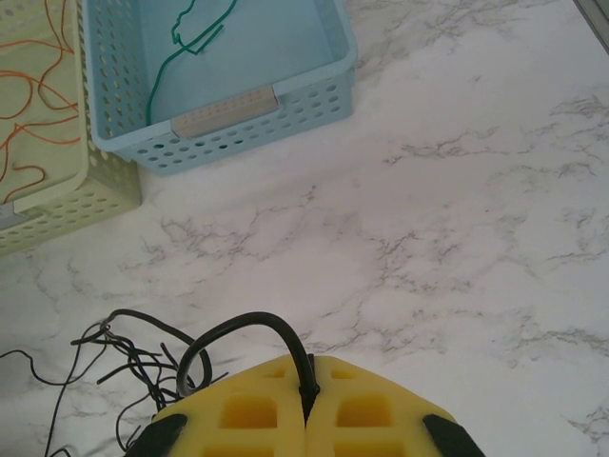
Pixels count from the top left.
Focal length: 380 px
| viewer distance to the blue basket at 285,105 | 29 cm. |
| depth reading for pixel 317,331 | 30 cm. |
| farther from lens, pixel 43,75 or pixel 453,390 | Pixel 43,75. |
| camera range to pixel 93,64 | 31 cm. |
